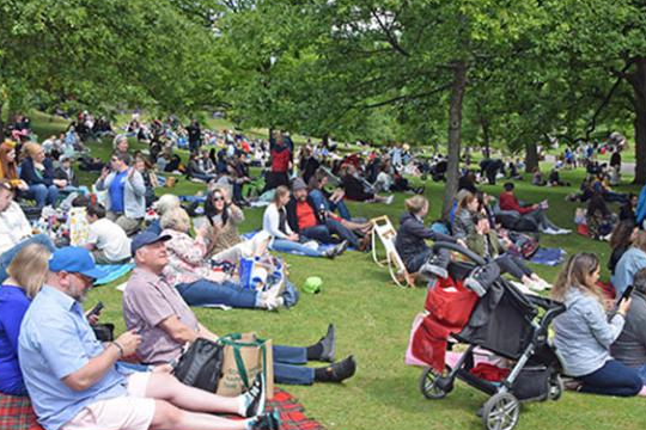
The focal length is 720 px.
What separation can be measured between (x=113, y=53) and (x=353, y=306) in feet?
42.1

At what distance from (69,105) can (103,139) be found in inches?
720

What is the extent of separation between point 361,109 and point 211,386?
12.8m

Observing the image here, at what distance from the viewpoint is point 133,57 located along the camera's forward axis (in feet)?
64.9

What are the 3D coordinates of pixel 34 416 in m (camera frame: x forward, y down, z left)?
(5.02, 1.41, 2.02)

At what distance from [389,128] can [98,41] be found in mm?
46653

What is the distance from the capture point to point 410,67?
15.2m

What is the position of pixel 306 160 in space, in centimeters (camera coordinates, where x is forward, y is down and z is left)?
(2192, -165, 49)

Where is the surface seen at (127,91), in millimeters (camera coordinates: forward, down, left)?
(19837, -3402, 5376)

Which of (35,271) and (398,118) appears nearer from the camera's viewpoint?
(35,271)

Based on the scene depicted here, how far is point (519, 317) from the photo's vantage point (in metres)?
5.68

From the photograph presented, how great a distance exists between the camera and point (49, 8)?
16908 mm

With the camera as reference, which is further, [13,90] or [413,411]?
[13,90]

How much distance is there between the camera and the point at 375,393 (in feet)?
20.5

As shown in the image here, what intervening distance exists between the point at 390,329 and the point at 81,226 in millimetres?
5220

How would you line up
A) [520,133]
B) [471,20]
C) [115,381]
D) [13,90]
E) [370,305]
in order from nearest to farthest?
[115,381] < [370,305] < [471,20] < [13,90] < [520,133]

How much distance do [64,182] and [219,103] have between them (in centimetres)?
1490

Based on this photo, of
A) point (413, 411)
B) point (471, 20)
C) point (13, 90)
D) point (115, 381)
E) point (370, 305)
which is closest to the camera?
point (115, 381)

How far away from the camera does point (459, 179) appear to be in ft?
56.2

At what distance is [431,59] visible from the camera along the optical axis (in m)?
14.1

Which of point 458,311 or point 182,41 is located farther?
point 182,41

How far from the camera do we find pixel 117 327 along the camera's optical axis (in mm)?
7747

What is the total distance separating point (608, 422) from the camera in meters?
5.90
